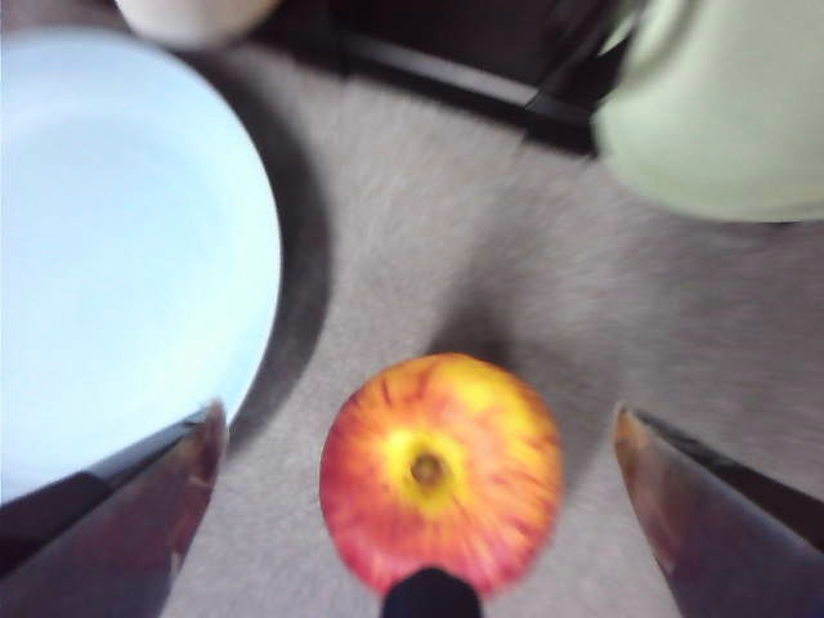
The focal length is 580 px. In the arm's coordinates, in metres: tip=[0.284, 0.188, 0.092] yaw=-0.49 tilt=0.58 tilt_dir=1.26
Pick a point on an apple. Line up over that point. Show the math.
Apple: pixel (443, 470)
Spot straight below the gripper: (430, 420)
Gap right in the picture ≈ 0.003 m
Gap up in the picture ≈ -0.013 m
Picture right, in the arm's axes = (cos(yaw), sin(yaw)) = (cos(-0.49), sin(-0.49)) = (0.882, -0.471)
Picture up, in the arm's axes = (-sin(yaw), cos(yaw)) = (0.471, 0.882)
Move = gap right · picture right + gap up · picture up = 0.003 · (0.882, -0.471) + (-0.013) · (0.471, 0.882) = (-0.003, -0.013) m
Target = tip + move = (0.284, 0.188) + (-0.003, -0.013) = (0.281, 0.175) m
Length of the move = √((-0.003)² + (-0.013)²) = 0.013 m
Lined up to begin with (within 0.02 m)? 0.013 < 0.02, so yes
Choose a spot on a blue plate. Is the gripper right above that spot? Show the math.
Blue plate: pixel (116, 256)
Spot straight below the gripper: (430, 420)
Gap right in the picture ≈ -0.134 m
Gap up in the picture ≈ 0.064 m
Picture right, in the arm's axes = (cos(yaw), sin(yaw)) = (cos(-0.49), sin(-0.49)) = (0.882, -0.471)
Picture up, in the arm's axes = (-sin(yaw), cos(yaw)) = (0.471, 0.882)
Move = gap right · picture right + gap up · picture up = -0.134 · (0.882, -0.471) + 0.064 · (0.471, 0.882) = (-0.088, 0.120) m
Target = tip + move = (0.284, 0.188) + (-0.088, 0.120) = (0.196, 0.308) m
Length of the move = √((-0.088)² + 0.120²) = 0.149 m
Lined up (within 0.02 m)? 0.149 ≥ 0.02, so no
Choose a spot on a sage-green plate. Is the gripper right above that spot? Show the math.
Sage-green plate: pixel (721, 111)
Spot straight below the gripper: (430, 420)
Gap right in the picture ≈ 0.087 m
Gap up in the picture ≈ 0.095 m
Picture right, in the arm's axes = (cos(yaw), sin(yaw)) = (cos(-0.49), sin(-0.49)) = (0.882, -0.471)
Picture up, in the arm's axes = (-sin(yaw), cos(yaw)) = (0.471, 0.882)
Move = gap right · picture right + gap up · picture up = 0.087 · (0.882, -0.471) + 0.095 · (0.471, 0.882) = (0.121, 0.043) m
Target = tip + move = (0.284, 0.188) + (0.121, 0.043) = (0.405, 0.231) m
Length of the move = √(0.121² + 0.043²) = 0.128 m
Lined up (within 0.02 m)? 0.128 ≥ 0.02, so no
